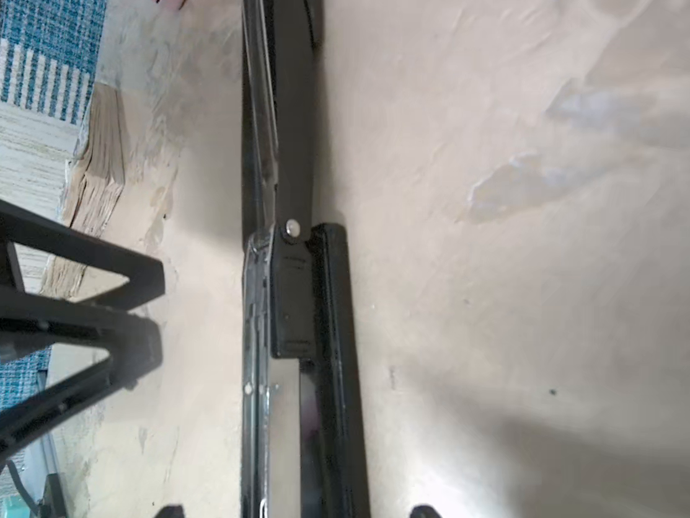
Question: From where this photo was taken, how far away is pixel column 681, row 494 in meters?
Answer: 0.085 metres

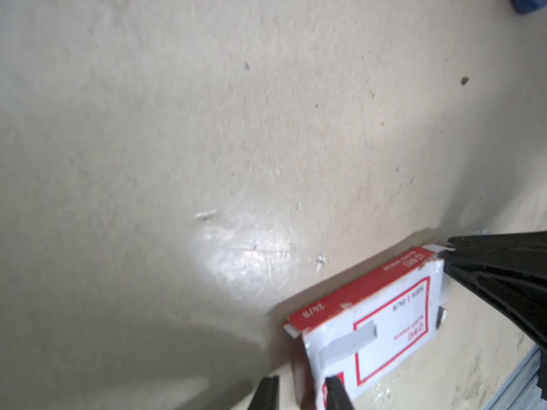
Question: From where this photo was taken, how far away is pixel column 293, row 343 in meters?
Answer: 0.099 metres

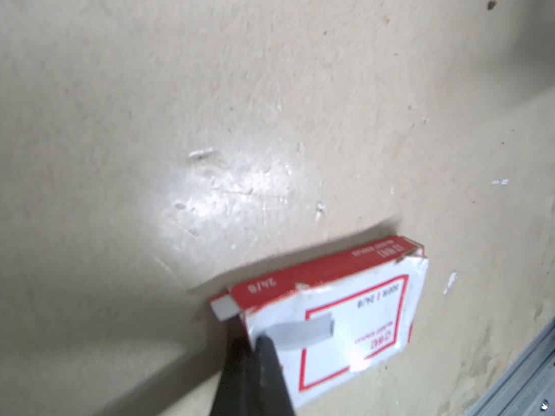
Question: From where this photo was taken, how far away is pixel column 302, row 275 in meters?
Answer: 0.105 metres

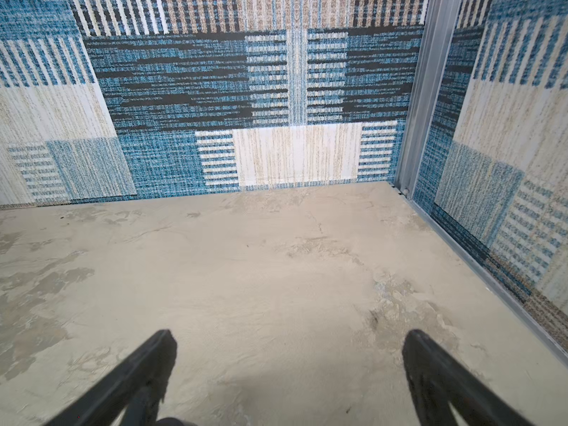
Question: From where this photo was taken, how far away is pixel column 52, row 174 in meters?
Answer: 0.478 metres

